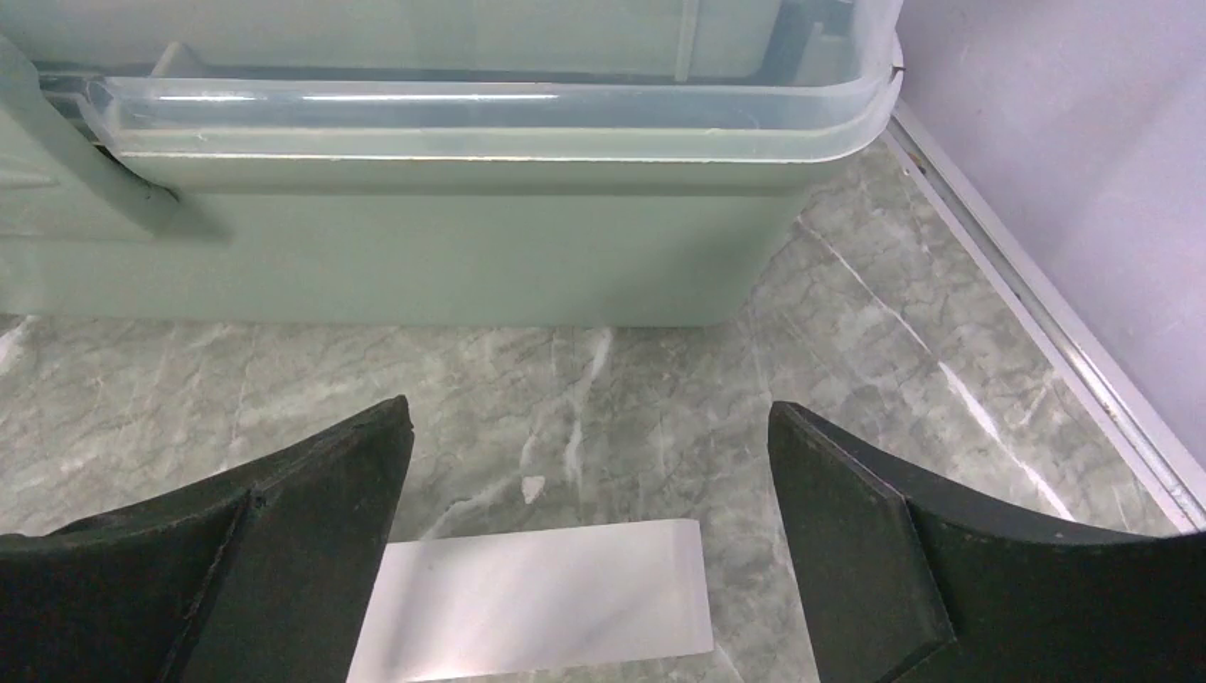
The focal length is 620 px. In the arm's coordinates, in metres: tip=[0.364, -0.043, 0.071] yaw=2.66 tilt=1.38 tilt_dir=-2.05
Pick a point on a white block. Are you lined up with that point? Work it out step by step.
White block: at (534, 599)
Going straight down, the gripper lands at: (600, 490)
Gap right in the image ≈ -0.014 m
Gap up in the image ≈ -0.039 m
Image right, in the arm's axes = (cos(yaw), sin(yaw)) = (cos(2.66), sin(2.66)) = (-0.886, 0.463)
Image up, in the arm's axes = (-sin(yaw), cos(yaw)) = (-0.463, -0.886)
Move = gap right * image right + gap up * image up = -0.014 * (-0.886, 0.463) + (-0.039) * (-0.463, -0.886) = (0.030, 0.028) m
Goal = tip + move = (0.364, -0.043) + (0.030, 0.028) = (0.394, -0.015) m
Distance to move = sqrt(0.030^2 + 0.028^2) = 0.041 m
Lined up (within 0.02 m)? 0.041 >= 0.02, so no
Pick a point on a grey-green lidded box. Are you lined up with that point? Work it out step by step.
Grey-green lidded box: at (428, 256)
Going straight down, the gripper lands at: (600, 490)
Gap right in the image ≈ -0.048 m
Gap up in the image ≈ 0.051 m
Image right, in the arm's axes = (cos(yaw), sin(yaw)) = (cos(2.66), sin(2.66)) = (-0.886, 0.463)
Image up, in the arm's axes = (-sin(yaw), cos(yaw)) = (-0.463, -0.886)
Move = gap right * image right + gap up * image up = -0.048 * (-0.886, 0.463) + 0.051 * (-0.463, -0.886) = (0.019, -0.067) m
Goal = tip + move = (0.364, -0.043) + (0.019, -0.067) = (0.383, -0.110) m
Distance to move = sqrt(0.019^2 + (-0.067)^2) = 0.070 m
Lined up (within 0.02 m)? 0.070 >= 0.02, so no
